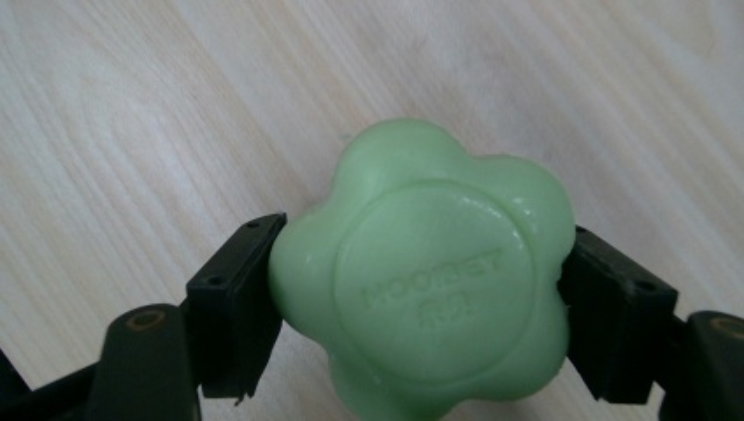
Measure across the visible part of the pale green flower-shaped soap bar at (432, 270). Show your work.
True span ≈ 5.8 cm
Edges: (271, 270), (558, 270)
Span in the image = 558 − 271 = 287 px
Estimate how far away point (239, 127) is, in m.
0.120
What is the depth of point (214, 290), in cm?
6.5
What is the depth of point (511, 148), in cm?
12.3
